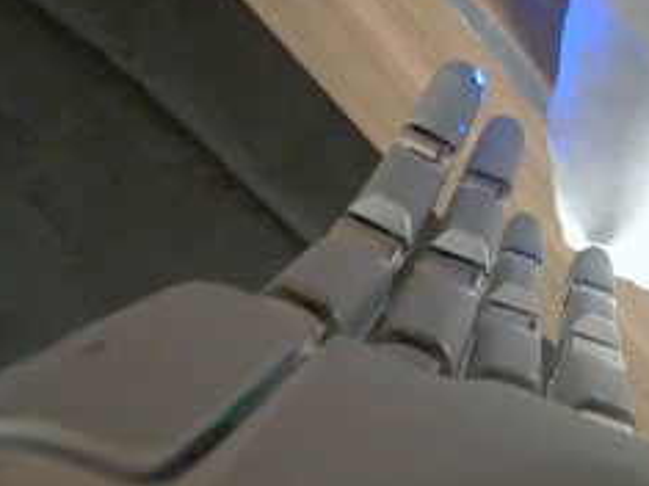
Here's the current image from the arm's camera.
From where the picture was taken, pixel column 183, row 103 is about 466 mm away.
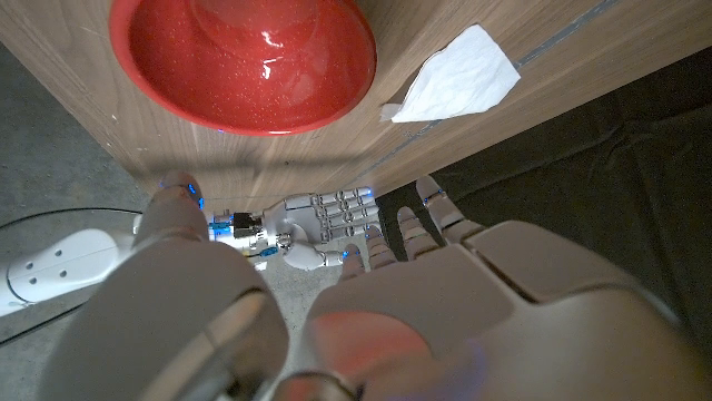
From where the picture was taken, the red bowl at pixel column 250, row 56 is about 224 mm away.
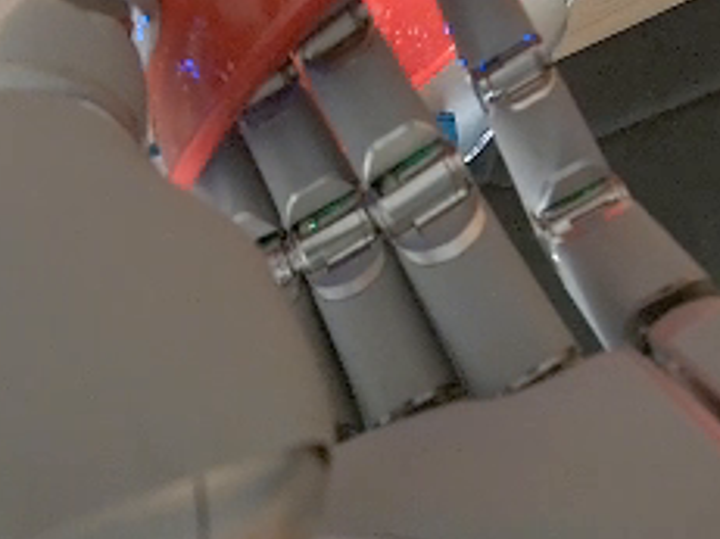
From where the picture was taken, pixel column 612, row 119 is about 675 mm away.
